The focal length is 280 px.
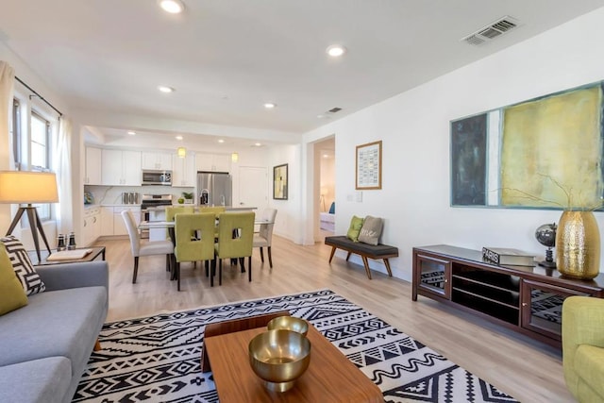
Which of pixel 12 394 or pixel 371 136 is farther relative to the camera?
pixel 371 136

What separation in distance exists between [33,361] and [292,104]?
396 centimetres

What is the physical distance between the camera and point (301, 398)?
1.09 meters

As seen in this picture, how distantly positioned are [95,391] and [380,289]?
284cm

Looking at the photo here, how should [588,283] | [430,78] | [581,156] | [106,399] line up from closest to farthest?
[106,399]
[588,283]
[581,156]
[430,78]

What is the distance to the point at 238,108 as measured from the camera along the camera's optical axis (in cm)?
448

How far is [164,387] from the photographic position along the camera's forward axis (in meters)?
1.65

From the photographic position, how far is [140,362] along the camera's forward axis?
1896 millimetres

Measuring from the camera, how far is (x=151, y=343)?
7.04 ft

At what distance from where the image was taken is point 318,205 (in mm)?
6719

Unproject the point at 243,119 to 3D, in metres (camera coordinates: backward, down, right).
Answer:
(-5.16, -1.52, -1.07)

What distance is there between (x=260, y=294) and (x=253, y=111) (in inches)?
118

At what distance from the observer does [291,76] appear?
10.9 ft

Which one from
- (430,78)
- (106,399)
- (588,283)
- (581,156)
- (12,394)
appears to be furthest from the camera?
(430,78)

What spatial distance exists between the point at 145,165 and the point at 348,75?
6.26 m

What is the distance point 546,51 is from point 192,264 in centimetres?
510

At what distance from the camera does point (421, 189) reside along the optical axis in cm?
359

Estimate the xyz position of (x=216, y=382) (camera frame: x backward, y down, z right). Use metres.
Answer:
(-1.15, 0.75, -0.35)

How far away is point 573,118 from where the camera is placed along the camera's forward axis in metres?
2.24

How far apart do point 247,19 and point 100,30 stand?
1295 millimetres

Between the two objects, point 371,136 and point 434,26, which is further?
point 371,136

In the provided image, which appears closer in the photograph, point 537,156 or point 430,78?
point 537,156

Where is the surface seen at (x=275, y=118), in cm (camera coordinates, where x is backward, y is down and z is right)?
(-513, -153, -49)
